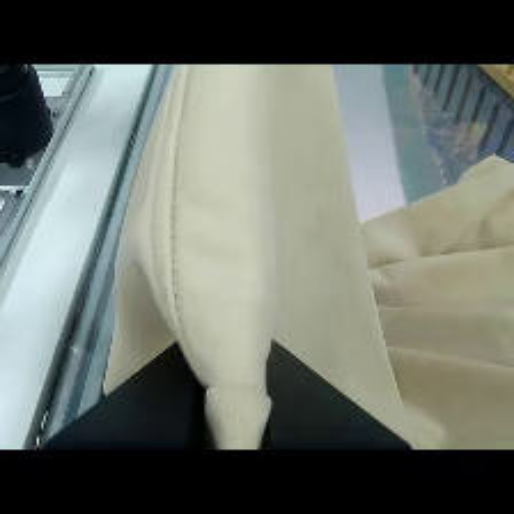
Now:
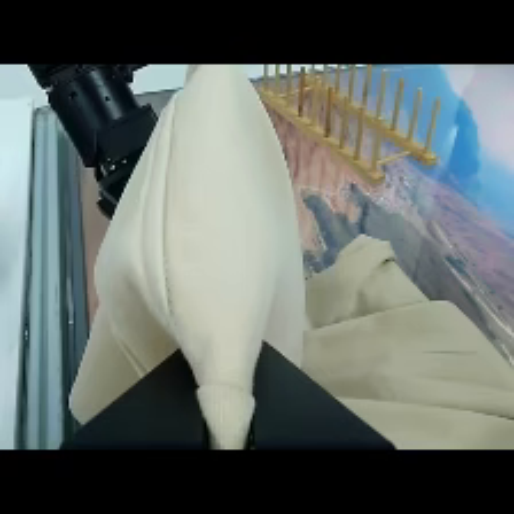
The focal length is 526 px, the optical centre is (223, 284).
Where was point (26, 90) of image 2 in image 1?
out of view
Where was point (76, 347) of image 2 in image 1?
hidden
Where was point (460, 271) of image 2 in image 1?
out of view
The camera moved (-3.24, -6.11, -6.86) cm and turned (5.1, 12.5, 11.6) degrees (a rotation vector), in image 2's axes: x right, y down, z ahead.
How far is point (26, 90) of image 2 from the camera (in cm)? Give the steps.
In image 1: out of view, so can't triangulate
Depth by eye: about 105.9 cm
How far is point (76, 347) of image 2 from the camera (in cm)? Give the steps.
In image 1: hidden, so can't triangulate
Depth by eye: about 57.7 cm
